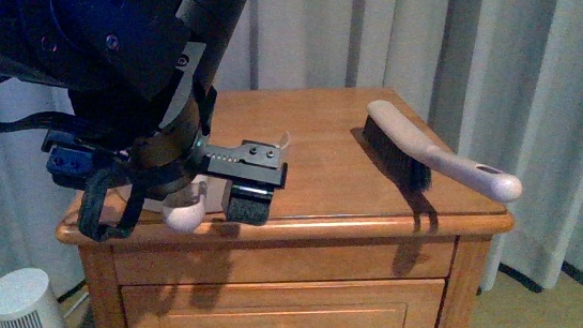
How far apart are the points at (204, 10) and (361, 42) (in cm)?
67.0
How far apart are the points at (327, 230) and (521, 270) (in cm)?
75.3
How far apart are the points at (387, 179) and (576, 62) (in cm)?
62.6
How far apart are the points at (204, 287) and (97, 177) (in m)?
0.363
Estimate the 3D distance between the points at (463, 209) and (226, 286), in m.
0.274
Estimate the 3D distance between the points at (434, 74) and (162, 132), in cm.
77.9
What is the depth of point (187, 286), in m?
0.490
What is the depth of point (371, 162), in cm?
53.0
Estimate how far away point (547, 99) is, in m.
0.821
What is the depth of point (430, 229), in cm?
44.5
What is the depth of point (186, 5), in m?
0.200
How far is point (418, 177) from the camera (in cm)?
48.3
